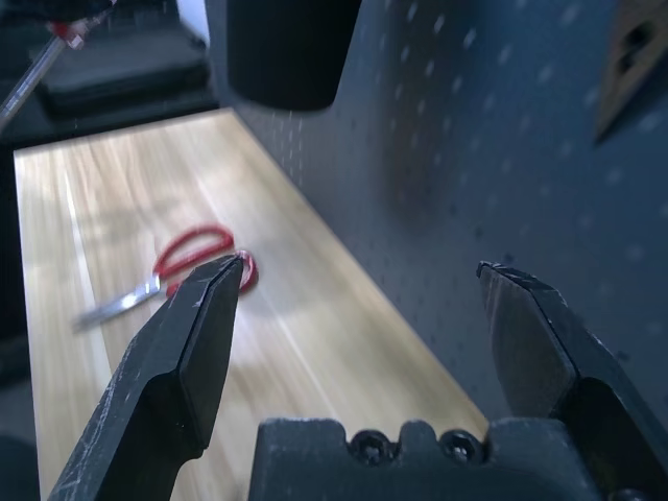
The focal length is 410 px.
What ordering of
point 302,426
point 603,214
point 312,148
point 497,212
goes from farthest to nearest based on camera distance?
point 312,148 > point 497,212 > point 603,214 > point 302,426

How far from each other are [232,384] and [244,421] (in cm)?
3.2

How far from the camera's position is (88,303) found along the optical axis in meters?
0.37

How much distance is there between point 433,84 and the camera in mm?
251

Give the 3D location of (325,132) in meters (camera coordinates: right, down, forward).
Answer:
(-0.003, -0.109, 0.393)

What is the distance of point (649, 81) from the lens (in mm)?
154

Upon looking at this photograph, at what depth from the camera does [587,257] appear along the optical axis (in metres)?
0.20

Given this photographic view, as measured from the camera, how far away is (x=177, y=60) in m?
0.89

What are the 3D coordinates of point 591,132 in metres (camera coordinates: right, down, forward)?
(0.114, -0.050, 0.178)

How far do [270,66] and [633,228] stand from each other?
18.0 centimetres

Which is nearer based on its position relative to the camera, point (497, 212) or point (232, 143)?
point (497, 212)

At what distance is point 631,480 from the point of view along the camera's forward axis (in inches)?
2.66

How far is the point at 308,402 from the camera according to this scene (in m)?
0.31

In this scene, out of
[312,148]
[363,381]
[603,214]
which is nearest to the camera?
[603,214]

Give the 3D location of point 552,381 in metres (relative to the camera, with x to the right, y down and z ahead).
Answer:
(0.046, 0.027, 0.084)

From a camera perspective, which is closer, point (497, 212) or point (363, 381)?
point (497, 212)

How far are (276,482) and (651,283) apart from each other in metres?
0.19

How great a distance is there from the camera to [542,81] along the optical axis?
19.0 centimetres

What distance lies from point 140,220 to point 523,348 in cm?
43.8

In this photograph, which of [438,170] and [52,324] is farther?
[52,324]

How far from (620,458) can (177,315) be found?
0.09m

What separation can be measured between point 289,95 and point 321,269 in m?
0.23

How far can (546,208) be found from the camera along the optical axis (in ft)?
0.69
